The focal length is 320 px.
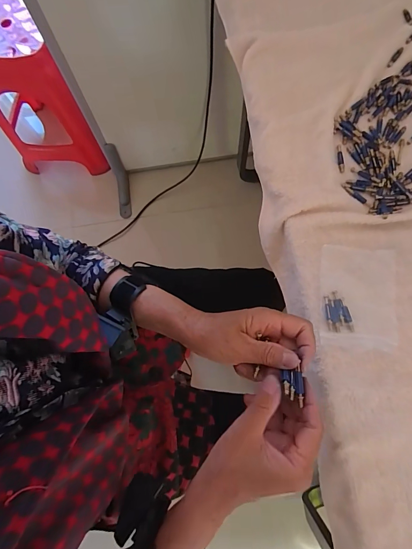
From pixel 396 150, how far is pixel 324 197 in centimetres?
12.8

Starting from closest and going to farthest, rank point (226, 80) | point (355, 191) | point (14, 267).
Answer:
point (14, 267) → point (355, 191) → point (226, 80)

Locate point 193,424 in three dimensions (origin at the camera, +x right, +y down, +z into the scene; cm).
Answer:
(-2.1, 24.6, 52.4)

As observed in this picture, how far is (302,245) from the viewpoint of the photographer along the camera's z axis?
0.393 metres

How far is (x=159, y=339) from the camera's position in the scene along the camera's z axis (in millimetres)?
514

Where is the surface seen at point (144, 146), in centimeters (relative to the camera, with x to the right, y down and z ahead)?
(-23.7, -49.5, 123.8)

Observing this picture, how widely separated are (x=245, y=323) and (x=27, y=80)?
1090 mm

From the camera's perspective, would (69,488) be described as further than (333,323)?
No

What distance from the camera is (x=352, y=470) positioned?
1.046ft

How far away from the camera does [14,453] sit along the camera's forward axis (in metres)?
0.214

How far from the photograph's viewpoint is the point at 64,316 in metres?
0.255

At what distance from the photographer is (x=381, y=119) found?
437 mm

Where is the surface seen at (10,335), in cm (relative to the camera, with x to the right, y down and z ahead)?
(-13.4, 4.2, 21.9)

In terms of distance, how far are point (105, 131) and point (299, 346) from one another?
115.9 centimetres

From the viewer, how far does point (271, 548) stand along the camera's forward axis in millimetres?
990

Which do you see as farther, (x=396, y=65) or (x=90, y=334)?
(x=396, y=65)

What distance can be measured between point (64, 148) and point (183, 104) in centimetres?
48.9

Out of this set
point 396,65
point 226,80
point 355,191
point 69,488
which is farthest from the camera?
point 226,80

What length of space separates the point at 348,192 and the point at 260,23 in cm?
30.9

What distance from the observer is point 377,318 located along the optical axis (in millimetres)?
355

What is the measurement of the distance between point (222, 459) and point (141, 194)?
1159 millimetres

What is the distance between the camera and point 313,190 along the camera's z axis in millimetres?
398

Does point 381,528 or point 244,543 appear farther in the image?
point 244,543
